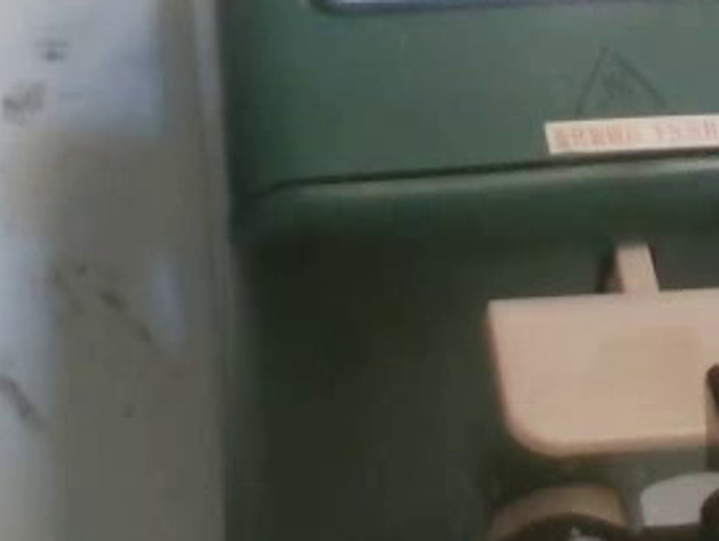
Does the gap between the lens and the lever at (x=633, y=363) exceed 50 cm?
no
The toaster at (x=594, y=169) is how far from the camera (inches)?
9.7 in
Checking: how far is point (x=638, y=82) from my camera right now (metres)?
0.255 m
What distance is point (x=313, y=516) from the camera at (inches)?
12.5 in
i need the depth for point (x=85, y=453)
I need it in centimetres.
38.9 cm
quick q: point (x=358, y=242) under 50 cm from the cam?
yes
